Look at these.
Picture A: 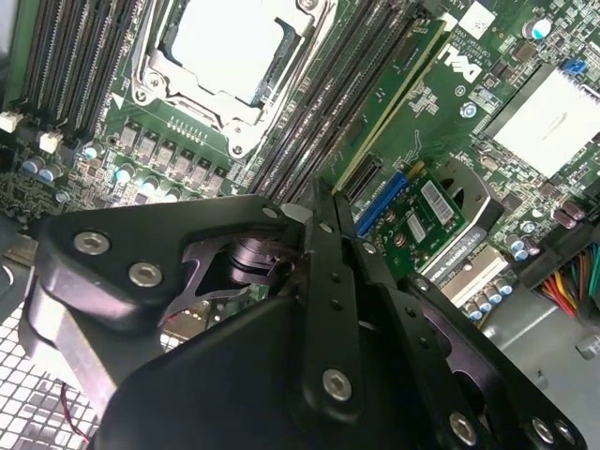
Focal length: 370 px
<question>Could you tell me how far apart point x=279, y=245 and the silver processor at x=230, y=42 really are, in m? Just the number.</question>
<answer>0.109</answer>
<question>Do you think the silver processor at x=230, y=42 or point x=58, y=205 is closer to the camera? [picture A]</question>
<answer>silver processor at x=230, y=42</answer>
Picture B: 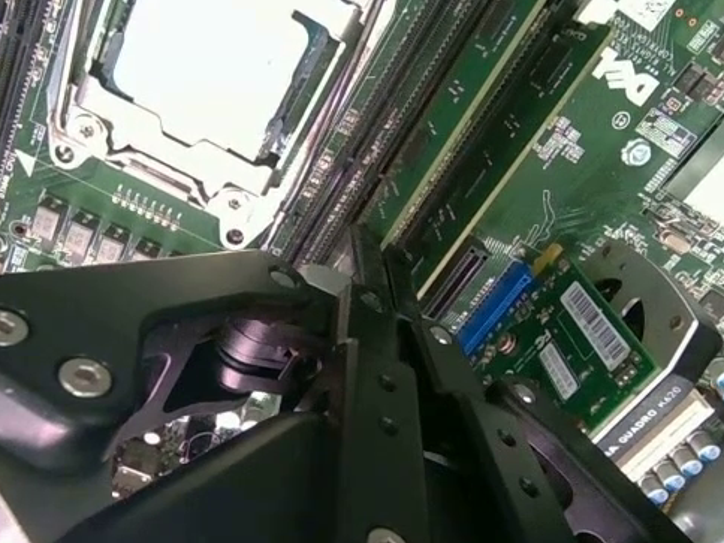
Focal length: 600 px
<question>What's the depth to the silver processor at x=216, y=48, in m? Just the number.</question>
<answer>0.155</answer>
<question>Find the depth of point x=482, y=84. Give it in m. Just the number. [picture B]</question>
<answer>0.146</answer>
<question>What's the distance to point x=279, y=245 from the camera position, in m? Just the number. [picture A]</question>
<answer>0.116</answer>
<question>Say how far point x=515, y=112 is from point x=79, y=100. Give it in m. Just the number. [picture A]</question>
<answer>0.222</answer>
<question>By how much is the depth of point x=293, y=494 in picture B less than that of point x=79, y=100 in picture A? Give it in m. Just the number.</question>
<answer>0.117</answer>
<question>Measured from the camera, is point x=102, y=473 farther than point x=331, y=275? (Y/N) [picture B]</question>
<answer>N</answer>
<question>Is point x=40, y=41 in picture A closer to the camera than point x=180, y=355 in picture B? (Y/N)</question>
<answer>N</answer>
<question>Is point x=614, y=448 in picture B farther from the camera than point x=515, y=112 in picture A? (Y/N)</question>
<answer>N</answer>
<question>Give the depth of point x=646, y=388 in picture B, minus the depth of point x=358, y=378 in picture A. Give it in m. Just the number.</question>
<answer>0.067</answer>
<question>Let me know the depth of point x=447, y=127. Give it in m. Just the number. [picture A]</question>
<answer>0.198</answer>
